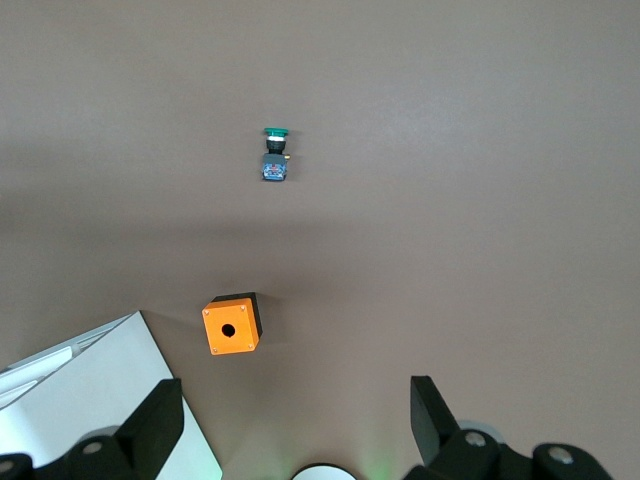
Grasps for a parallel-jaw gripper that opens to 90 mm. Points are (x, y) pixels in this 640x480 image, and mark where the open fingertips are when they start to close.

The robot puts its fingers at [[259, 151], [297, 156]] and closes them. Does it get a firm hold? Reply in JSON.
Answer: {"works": true}

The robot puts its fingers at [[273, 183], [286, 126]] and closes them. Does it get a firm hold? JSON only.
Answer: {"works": true}

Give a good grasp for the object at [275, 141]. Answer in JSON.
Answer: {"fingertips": [[259, 153], [297, 156]]}

